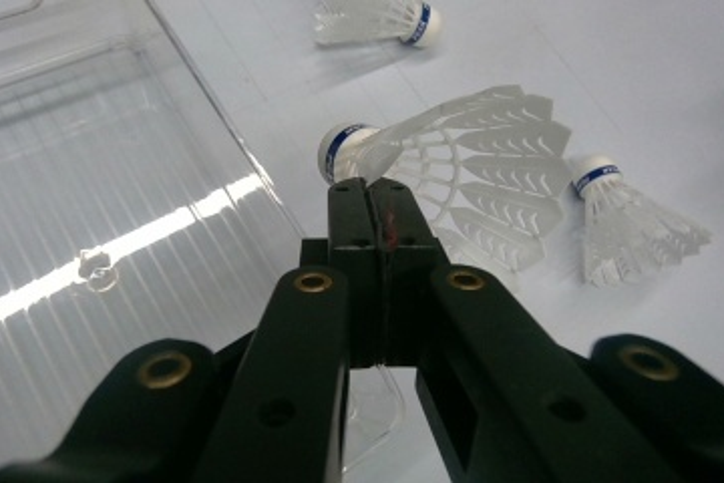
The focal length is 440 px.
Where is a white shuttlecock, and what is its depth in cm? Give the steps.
Location: (352, 21)
Edges: (317, 20), (441, 24)
Apparent size = √((441 − 317)² + (24 − 20)²) = 124 px
Real size ≈ 8.1 cm
Distance from the camera = focal length × real size ÷ apparent size = 440 × 8.1 ÷ 124 = 28.7 cm
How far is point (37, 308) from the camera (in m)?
0.209
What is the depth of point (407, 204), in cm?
11.0
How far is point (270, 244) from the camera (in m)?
0.239
